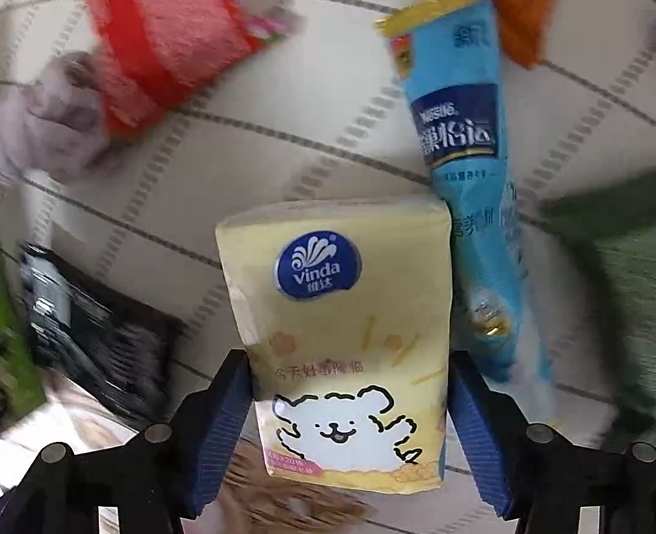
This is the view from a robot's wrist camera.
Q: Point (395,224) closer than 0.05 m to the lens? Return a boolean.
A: false
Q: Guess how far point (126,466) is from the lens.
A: approximately 0.064 m
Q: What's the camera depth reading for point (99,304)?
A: approximately 0.176 m
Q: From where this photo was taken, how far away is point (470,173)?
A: approximately 0.102 m
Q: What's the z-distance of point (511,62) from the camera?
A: approximately 0.118 m
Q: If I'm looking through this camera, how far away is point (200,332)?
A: approximately 0.180 m
